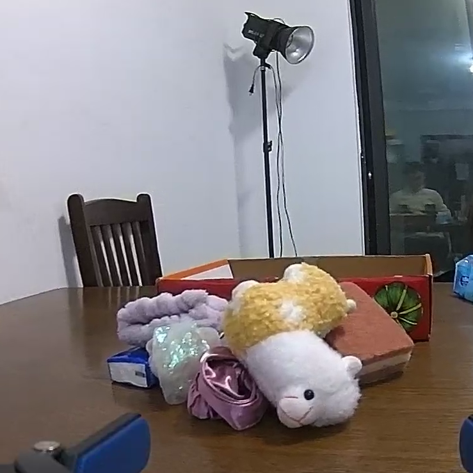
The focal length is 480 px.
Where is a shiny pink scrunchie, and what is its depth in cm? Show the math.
Position in the image: (222, 390)
Edge pixels: (194, 378), (265, 399)
Size in the image = sqrt((265 - 194)**2 + (399 - 378)**2) = 74 px
Real size ~ 5.2 cm
Depth = focal length * real size / size in the image = 480 * 5.2 / 74 = 33.7 cm
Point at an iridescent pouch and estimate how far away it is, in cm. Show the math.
Position in the image: (178, 358)
Edge pixels: (159, 385), (195, 323)
Size in the image = sqrt((195 - 159)**2 + (385 - 323)**2) = 72 px
Real size ~ 5.7 cm
Depth = focal length * real size / size in the image = 480 * 5.7 / 72 = 38.0 cm
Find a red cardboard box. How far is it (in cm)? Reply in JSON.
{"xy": [417, 286], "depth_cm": 50.1}
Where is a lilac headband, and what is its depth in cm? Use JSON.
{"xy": [165, 313], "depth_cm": 41.2}
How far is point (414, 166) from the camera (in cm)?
218.5
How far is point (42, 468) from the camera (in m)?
0.075
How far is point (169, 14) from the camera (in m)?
1.542
